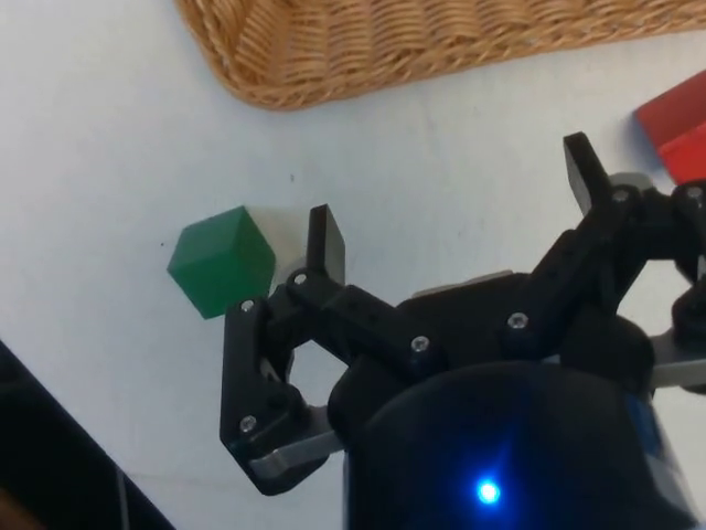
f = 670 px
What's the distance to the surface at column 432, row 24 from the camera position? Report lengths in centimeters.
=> 34.2 cm
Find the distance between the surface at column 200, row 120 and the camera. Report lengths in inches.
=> 16.7 in
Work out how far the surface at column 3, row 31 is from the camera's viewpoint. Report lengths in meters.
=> 0.394 m
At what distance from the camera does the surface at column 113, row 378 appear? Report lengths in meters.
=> 0.578 m
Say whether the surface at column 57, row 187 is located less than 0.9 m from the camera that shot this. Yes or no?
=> Yes
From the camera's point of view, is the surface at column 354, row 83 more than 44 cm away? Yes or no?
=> No
